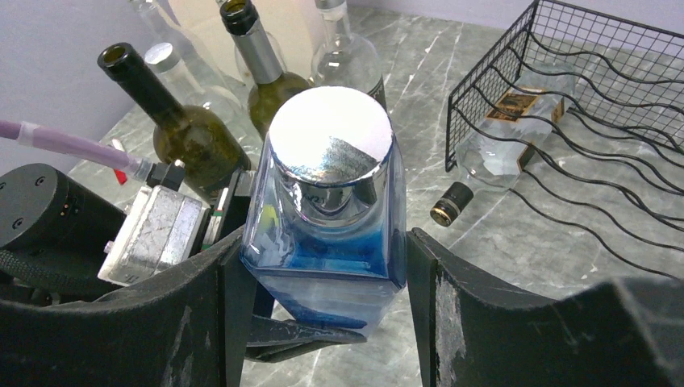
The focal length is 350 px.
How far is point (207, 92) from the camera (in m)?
0.429
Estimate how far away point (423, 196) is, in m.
0.486
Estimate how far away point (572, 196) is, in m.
0.447
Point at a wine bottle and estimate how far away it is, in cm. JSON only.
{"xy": [193, 140], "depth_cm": 33.9}
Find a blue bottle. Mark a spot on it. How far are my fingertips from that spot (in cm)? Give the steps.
Where the fingertips would meet: pixel (334, 235), depth ≈ 14.9 cm
Blue bottle: pixel (323, 247), depth ≈ 11.6 cm
Forward = object depth - fingertip depth = 11.6 - 14.9 = -3.3 cm
Right of the fingertips ≈ -0.2 cm
Down from the fingertips ≈ 0.0 cm
Distance = sqrt(forward^2 + right^2 + down^2) = sqrt((-3.3)^2 + (-0.2)^2 + 0.0^2) = 3.3 cm
